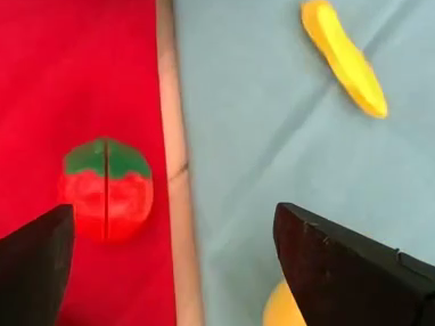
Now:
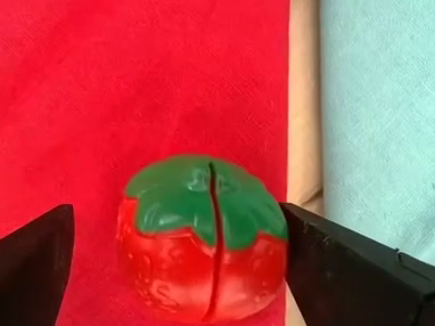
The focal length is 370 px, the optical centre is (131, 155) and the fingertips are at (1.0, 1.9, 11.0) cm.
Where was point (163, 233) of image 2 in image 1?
[78, 176]
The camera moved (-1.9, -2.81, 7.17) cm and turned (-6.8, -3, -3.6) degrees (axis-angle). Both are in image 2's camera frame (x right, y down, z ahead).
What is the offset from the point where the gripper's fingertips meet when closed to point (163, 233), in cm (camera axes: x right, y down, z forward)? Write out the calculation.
Match in image 1: (78, 176)
Lens distortion: small
With the camera's turn undone = (78, 176) rotated by (6.8, 3, 3.6) degrees = (98, 129)
Parallax in y = 129 − 233 = -104 px
Pixels from centre = 129 − 155 = -26 px
Depth = (focal length × move down − pixels from centre × move ahead) / parallax = (370 × (-2.81) − (-26) × 7.17) / (-104) = (-1039.7 − (-186.42)) / (-104) = -853.28 / (-104) = 8.2 cm
Right of the camera = (x − centre x) × depth / focal length = (163 − 131) × 8.2 / 370 = 0.7 cm
Down from the camera = (y − centre y) × depth / focal length = (233 − 155) × 8.2 / 370 = 1.7 cm
From the fingertips = (right, down, depth) − fingertips = (0.7, 1.7, 8.2) − (1.0, 1.9, 11.0) = (-0.3, -0.2, -2.8) cm
If I closed now, would that point be between the fingertips? maybe
